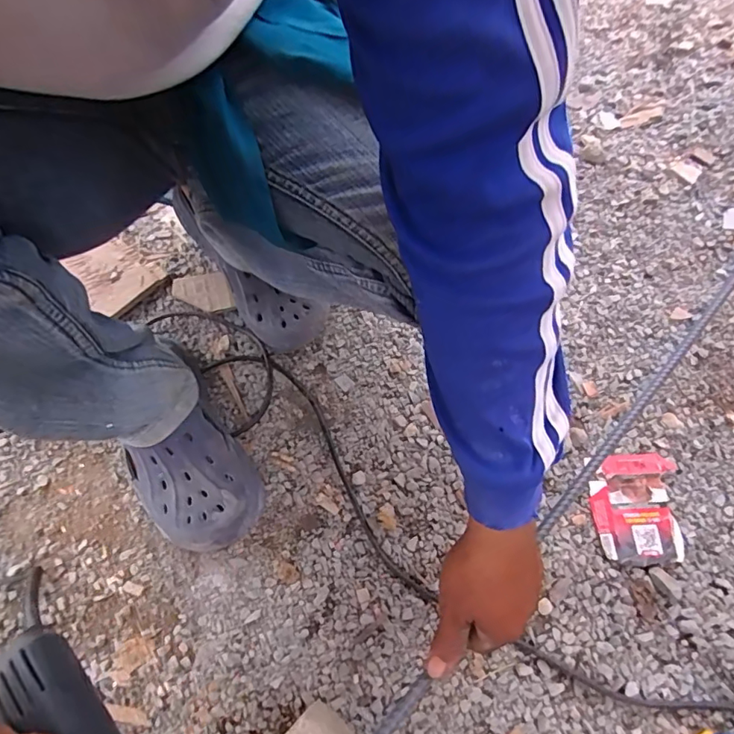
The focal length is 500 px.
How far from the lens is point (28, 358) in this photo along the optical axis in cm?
31.6

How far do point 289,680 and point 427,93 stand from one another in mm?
471

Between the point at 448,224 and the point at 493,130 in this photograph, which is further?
the point at 448,224

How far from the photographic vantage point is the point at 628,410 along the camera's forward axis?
54.7cm

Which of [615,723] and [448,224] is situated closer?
[448,224]

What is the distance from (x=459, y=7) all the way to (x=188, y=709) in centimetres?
54.2

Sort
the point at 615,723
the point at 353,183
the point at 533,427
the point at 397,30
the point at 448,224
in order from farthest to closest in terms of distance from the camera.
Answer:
the point at 615,723 > the point at 353,183 > the point at 533,427 > the point at 448,224 > the point at 397,30

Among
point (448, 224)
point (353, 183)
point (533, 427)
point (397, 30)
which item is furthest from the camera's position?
point (353, 183)

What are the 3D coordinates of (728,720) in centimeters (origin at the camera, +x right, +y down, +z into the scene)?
(31.6, 31.0, 40.2)

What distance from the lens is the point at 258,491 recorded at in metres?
0.504

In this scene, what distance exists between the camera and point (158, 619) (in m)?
0.483

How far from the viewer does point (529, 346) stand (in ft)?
0.916

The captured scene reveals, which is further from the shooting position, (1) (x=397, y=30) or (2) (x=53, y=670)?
(2) (x=53, y=670)

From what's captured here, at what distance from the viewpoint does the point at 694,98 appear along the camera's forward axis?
0.753 metres

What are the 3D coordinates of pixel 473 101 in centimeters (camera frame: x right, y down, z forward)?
(4.7, -11.4, 22.4)

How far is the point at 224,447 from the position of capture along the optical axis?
0.499 metres

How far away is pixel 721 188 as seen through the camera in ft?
2.219

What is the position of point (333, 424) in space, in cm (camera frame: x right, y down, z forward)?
(-3.6, 6.8, 57.2)

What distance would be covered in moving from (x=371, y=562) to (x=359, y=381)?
20.5 cm

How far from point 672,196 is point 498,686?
2.132 ft

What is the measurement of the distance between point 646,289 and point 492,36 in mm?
513

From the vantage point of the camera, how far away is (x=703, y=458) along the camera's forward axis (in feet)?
1.689

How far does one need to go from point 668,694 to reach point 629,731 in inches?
1.89
